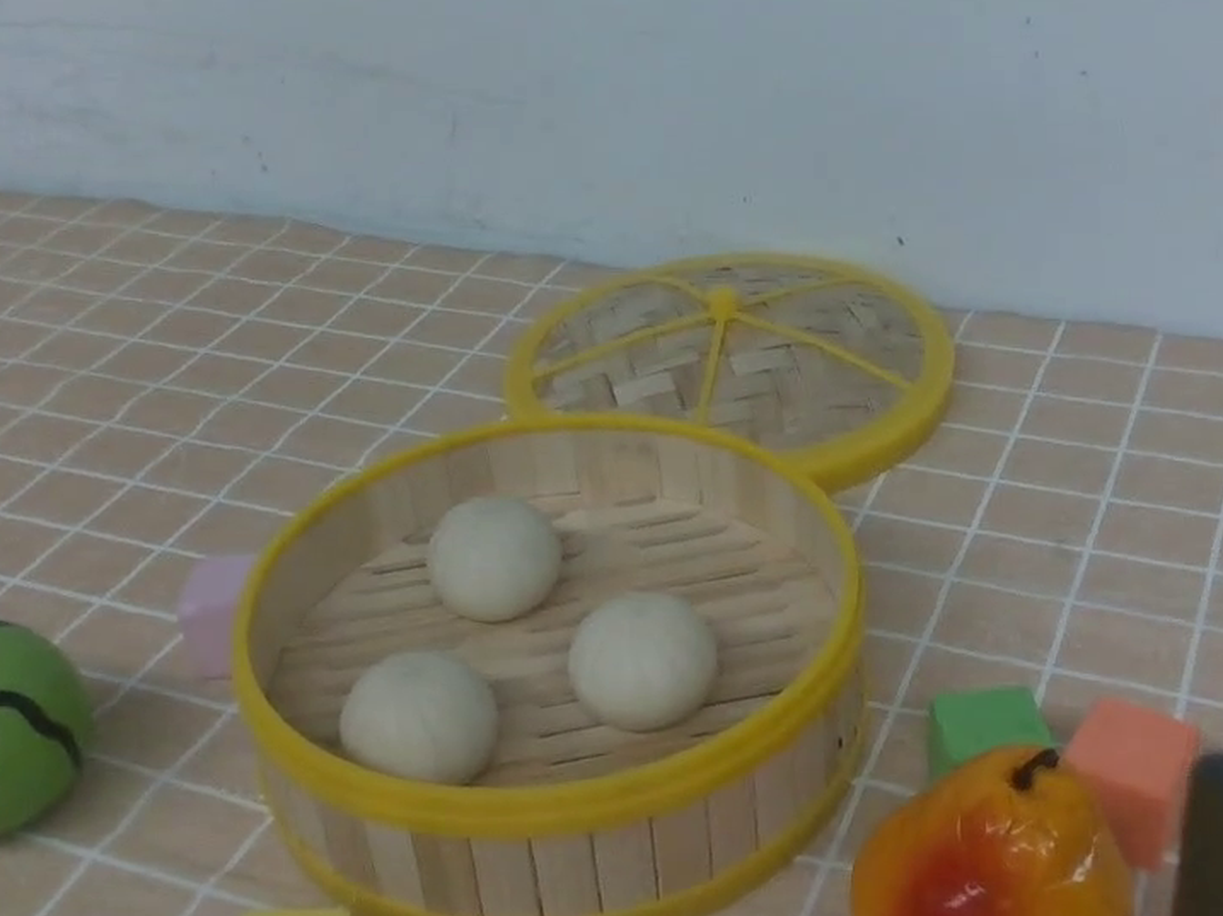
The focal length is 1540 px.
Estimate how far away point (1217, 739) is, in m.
0.538
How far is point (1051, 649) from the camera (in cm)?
58.6
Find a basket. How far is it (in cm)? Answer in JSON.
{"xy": [616, 829], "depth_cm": 46.0}
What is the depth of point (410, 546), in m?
0.610
